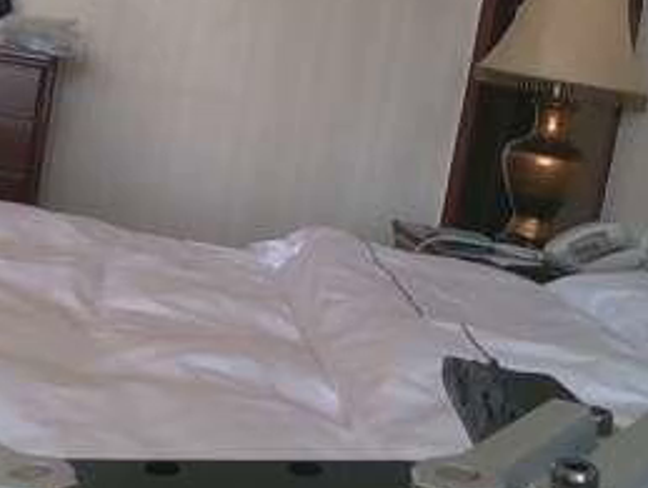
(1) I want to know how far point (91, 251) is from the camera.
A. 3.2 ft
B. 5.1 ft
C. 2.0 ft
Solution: B.
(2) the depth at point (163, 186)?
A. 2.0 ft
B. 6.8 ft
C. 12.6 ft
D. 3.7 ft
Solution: C.
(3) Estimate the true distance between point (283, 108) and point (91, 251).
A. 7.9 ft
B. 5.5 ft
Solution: A.
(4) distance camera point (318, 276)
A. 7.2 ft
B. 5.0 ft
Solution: B.
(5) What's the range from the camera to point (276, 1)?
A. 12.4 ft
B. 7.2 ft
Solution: A.
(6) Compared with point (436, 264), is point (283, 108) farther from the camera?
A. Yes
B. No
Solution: A.
